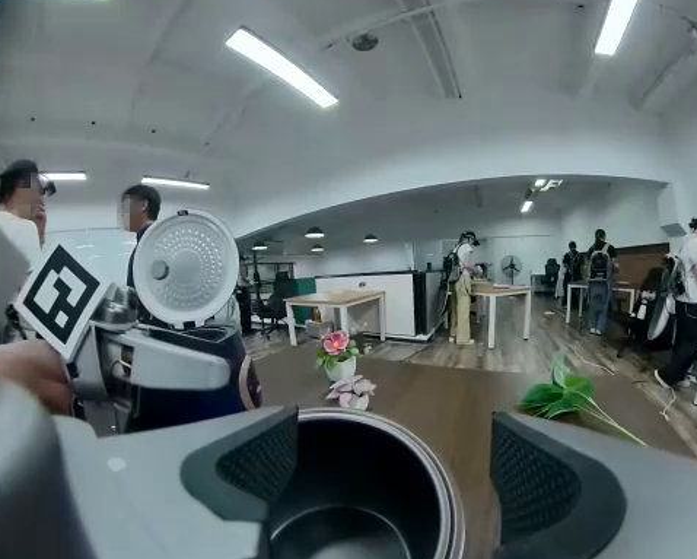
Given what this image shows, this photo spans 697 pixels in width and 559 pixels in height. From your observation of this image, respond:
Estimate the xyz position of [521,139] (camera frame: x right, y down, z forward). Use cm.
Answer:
(190.4, -172.3, 187.8)

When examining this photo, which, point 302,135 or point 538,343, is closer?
point 538,343

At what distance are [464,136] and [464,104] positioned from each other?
1.564 feet

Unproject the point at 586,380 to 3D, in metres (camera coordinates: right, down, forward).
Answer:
(0.411, 0.169, 0.221)

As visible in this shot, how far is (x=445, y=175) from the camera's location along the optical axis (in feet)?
8.061

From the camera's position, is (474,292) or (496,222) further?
(496,222)

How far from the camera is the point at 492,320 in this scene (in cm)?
221.0

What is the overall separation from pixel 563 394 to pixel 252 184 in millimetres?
5529

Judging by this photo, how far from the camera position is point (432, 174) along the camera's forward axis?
2550 mm

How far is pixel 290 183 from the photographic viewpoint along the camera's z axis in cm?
399.3

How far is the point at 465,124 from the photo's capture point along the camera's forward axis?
223.6cm

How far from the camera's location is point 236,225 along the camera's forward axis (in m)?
5.152

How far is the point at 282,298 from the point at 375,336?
1.811 metres

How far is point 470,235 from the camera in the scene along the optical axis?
104.67 inches

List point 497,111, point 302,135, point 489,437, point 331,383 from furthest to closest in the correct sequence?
point 302,135 > point 497,111 > point 331,383 > point 489,437

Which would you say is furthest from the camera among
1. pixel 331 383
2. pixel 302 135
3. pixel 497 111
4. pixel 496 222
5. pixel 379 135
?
pixel 496 222

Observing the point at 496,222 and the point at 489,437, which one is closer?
the point at 489,437

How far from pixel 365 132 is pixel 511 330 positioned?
3.747 meters

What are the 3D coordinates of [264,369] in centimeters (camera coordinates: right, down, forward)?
(-28.7, 29.2, 69.1)

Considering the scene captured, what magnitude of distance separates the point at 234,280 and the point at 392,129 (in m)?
3.222

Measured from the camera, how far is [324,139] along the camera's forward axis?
3.433 meters

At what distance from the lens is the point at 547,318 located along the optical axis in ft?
9.638

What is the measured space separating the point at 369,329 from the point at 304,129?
3.516 metres
